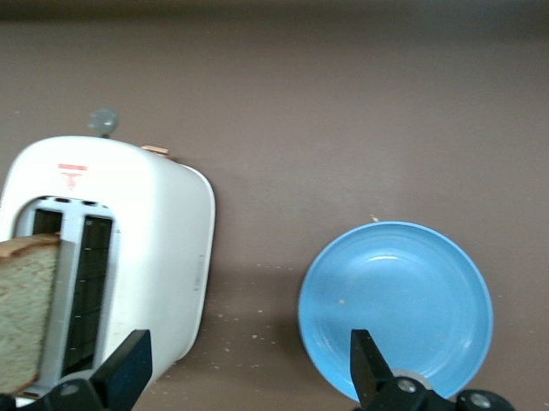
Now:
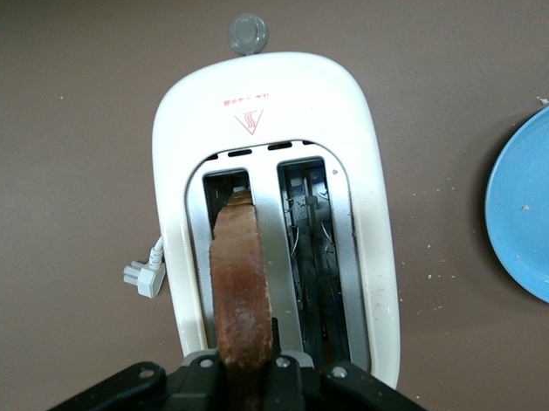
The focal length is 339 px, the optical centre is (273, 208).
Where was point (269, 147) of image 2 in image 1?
[81, 202]
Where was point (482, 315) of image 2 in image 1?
[289, 382]
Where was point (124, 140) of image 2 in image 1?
hidden
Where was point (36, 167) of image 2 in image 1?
out of view
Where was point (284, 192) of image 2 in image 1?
[87, 235]
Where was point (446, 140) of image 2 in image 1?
[294, 228]
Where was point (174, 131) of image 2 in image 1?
[22, 173]
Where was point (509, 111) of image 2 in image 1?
[348, 220]
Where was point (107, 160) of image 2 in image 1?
hidden
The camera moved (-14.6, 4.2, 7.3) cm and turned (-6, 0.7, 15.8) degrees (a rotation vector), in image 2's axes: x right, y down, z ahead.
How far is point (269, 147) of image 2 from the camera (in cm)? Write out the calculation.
Match in image 1: (81, 202)
Lens distortion: small
With the camera's turn undone = (81, 202) rotated by (6, -0.7, -15.8) degrees = (77, 220)
Parallax in x = 77 − 269 = -192 px
Pixels from centre = 77 − 273 = -196 px
Depth = (focal length × move right − pixels from centre × move ahead) ÷ parallax = (339 × (-14.6) − (-196) × 7.3) ÷ (-192) = (-4949.4 − (-1430.8)) ÷ (-192) = -3518.6 ÷ (-192) = 18.3 cm
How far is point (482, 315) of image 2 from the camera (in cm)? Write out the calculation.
Match in image 1: (289, 382)
Lens distortion: small
With the camera's turn undone = (289, 382) rotated by (6, -0.7, -15.8) degrees = (324, 330)
Parallax in x = 324 − 482 = -158 px
Pixels from centre = 324 − 273 = 51 px
Depth = (focal length × move right − pixels from centre × move ahead) ÷ parallax = (339 × (-14.6) − 51 × 7.3) ÷ (-158) = (-4949.4 − 372.3) ÷ (-158) = -5321.7 ÷ (-158) = 33.7 cm
